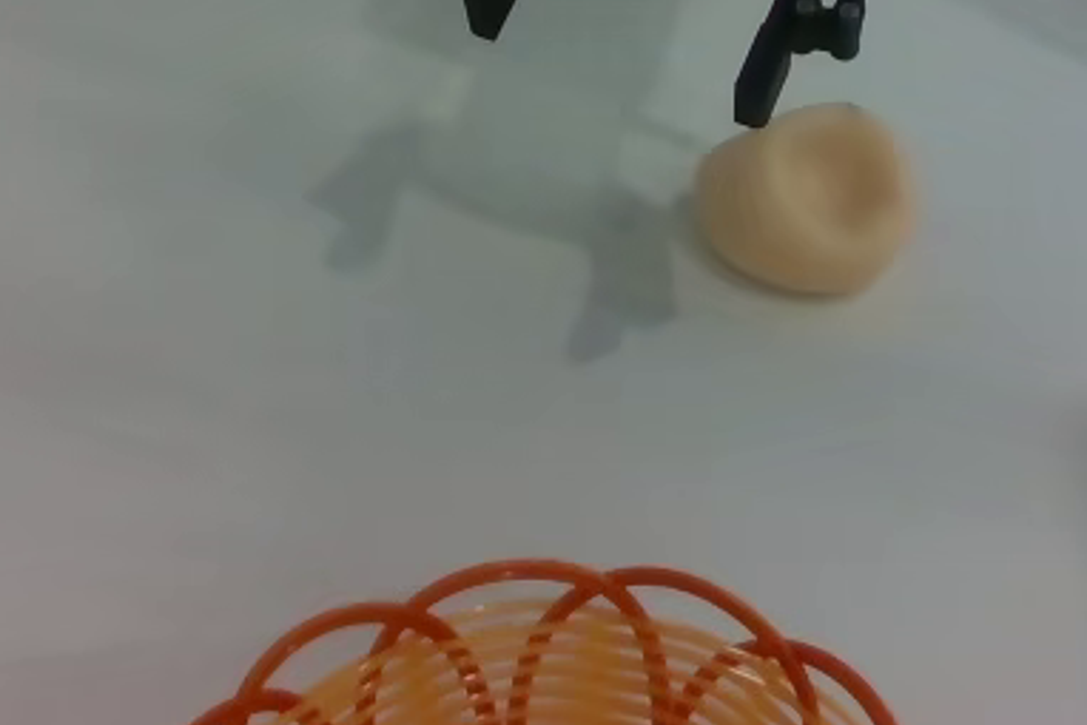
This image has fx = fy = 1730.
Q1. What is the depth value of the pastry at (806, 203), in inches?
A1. 19.1

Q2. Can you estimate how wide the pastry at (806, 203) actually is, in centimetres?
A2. 6.6

